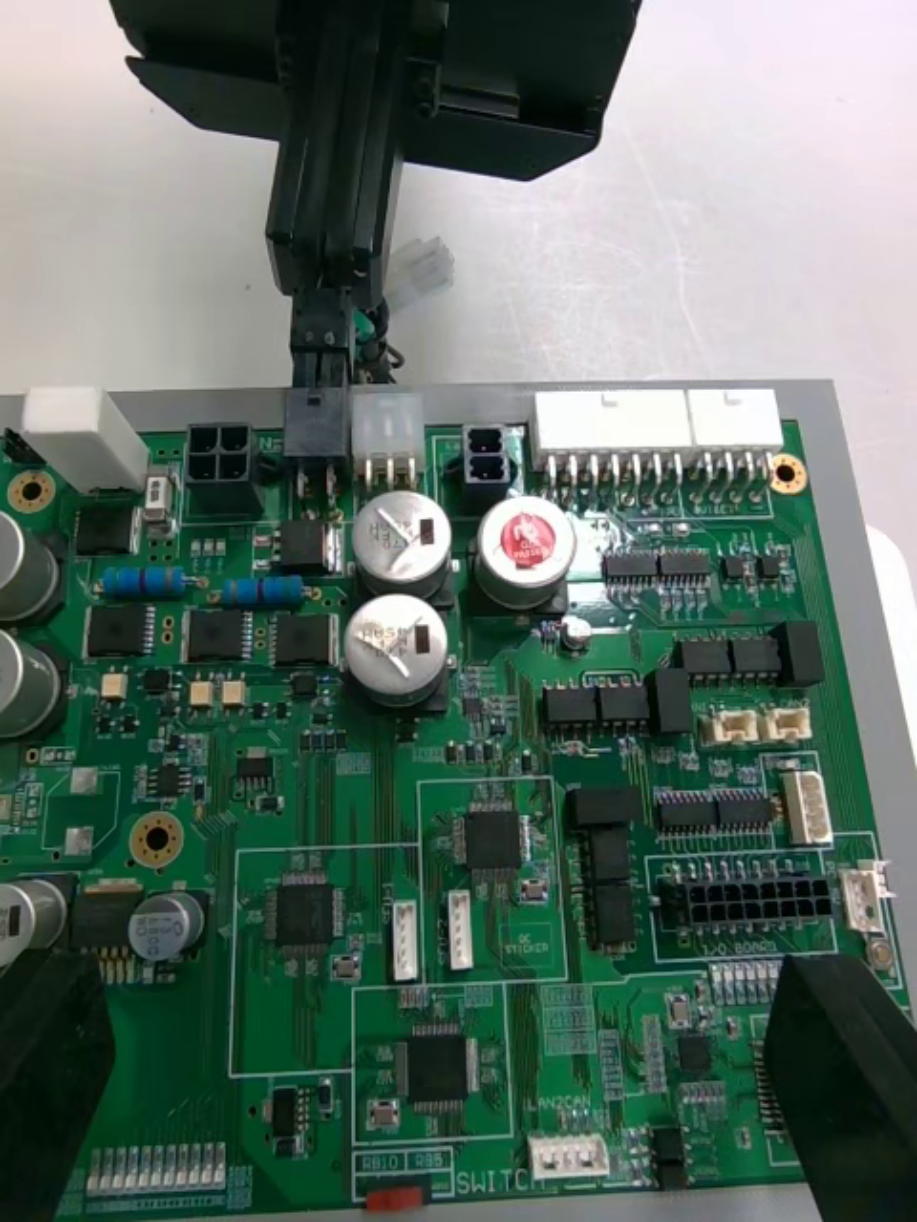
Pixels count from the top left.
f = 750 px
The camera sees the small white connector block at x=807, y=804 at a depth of 0.13 m.
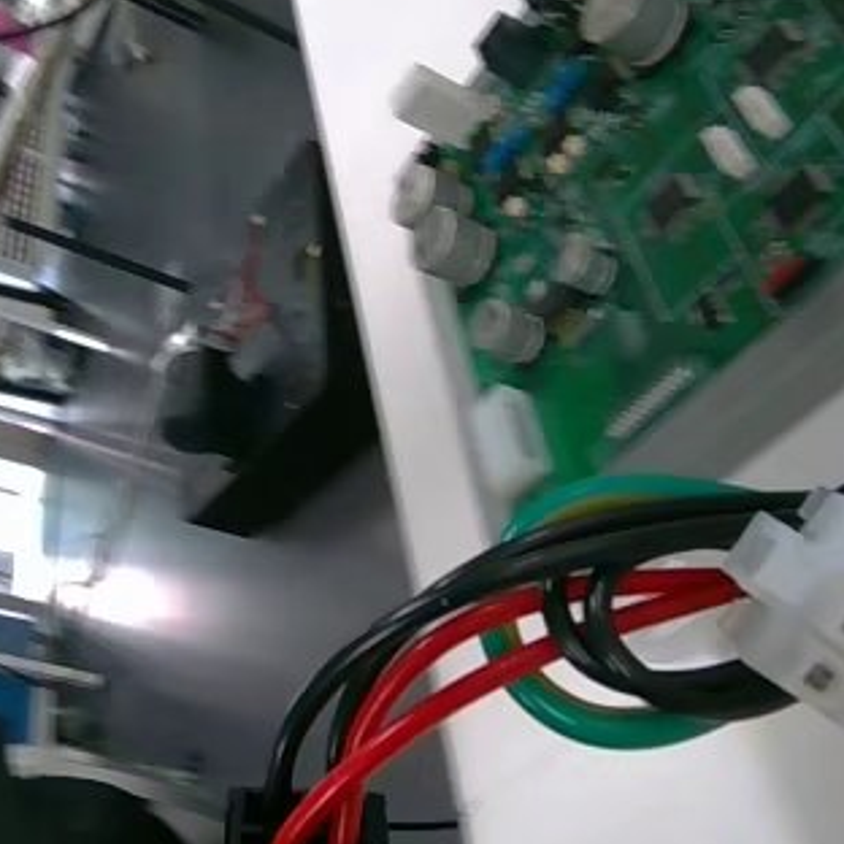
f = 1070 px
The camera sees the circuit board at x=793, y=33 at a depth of 0.21 m.
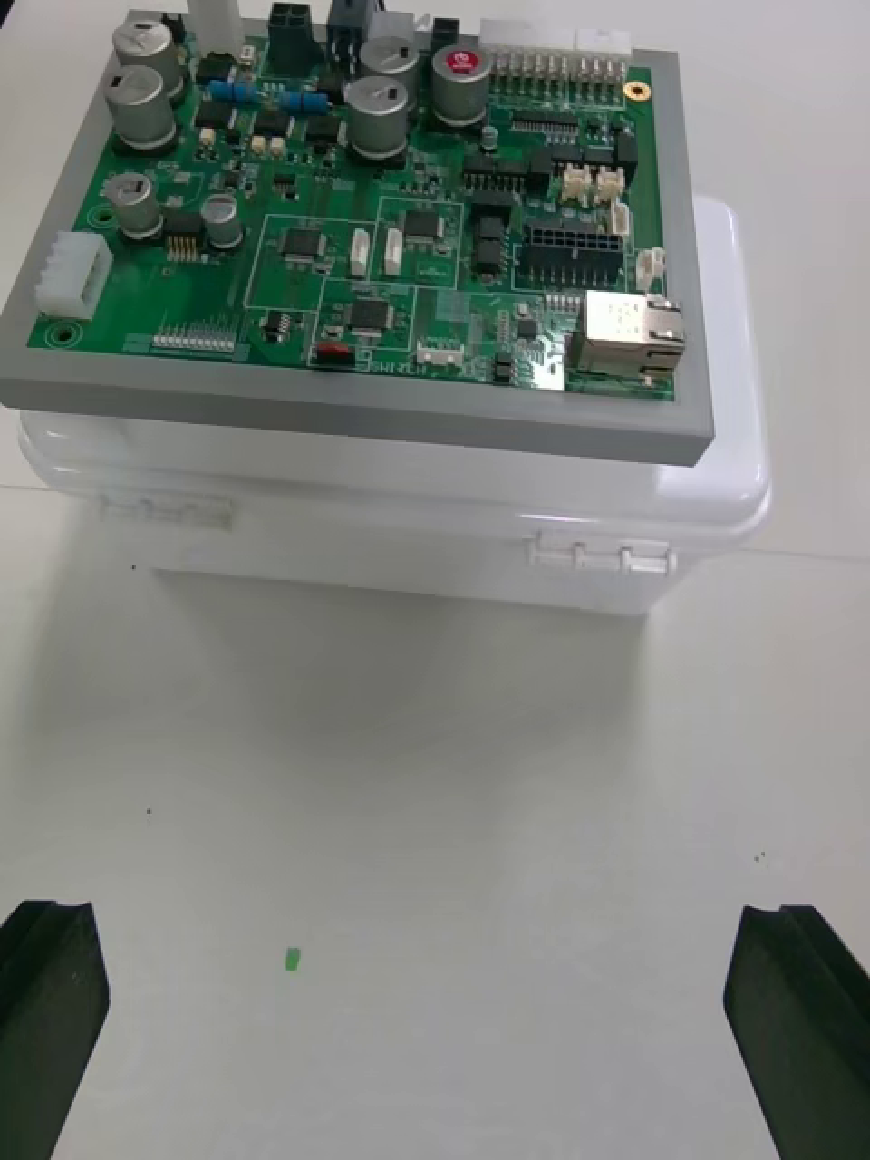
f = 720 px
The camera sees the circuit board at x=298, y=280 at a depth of 0.20 m.
